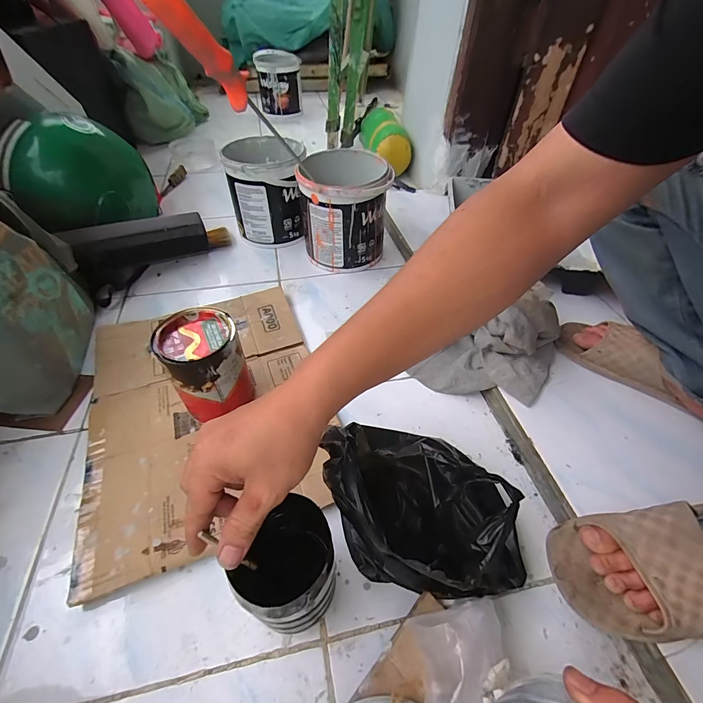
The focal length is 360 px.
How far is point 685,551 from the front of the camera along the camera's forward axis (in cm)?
33.6

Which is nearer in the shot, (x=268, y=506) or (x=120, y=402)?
(x=268, y=506)

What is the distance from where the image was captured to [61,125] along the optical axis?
2.231ft

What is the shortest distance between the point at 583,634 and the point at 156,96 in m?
1.70

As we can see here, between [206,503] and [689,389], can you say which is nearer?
[206,503]

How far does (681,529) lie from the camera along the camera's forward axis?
0.34 meters

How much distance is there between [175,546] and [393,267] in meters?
0.63

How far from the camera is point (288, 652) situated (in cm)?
35.0

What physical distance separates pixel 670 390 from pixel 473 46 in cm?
81.8

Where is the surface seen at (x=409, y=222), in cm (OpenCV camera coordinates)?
(14.0, -31.3, 87.2)

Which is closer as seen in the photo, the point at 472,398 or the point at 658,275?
the point at 658,275

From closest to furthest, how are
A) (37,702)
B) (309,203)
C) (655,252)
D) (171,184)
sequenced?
(37,702) → (655,252) → (309,203) → (171,184)

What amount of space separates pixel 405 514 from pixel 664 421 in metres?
0.39

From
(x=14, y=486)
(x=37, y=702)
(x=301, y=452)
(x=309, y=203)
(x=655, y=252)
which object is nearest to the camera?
(x=301, y=452)

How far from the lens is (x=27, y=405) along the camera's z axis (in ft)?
1.67

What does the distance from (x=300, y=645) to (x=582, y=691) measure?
0.860 ft

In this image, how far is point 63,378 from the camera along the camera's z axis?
53.1cm

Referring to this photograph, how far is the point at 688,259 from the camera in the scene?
1.257ft

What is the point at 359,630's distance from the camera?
363 mm

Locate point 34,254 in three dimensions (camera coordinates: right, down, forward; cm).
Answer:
(-42.7, -13.1, 48.4)

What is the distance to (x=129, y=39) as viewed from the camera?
1.15 metres

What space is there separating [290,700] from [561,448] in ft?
1.34

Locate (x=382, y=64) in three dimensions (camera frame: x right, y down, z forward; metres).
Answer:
(0.173, -1.579, 1.975)
